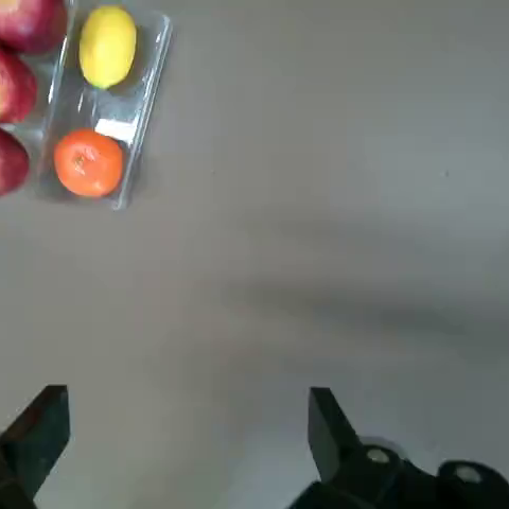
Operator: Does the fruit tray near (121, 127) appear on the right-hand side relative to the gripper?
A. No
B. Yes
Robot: A
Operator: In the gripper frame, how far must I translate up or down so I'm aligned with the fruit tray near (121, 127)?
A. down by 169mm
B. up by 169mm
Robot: B
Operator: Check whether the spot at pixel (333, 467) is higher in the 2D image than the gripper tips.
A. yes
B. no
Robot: B
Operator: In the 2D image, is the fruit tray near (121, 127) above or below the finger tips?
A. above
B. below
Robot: A
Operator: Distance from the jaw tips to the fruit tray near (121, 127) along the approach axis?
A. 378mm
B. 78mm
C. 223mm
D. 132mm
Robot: A
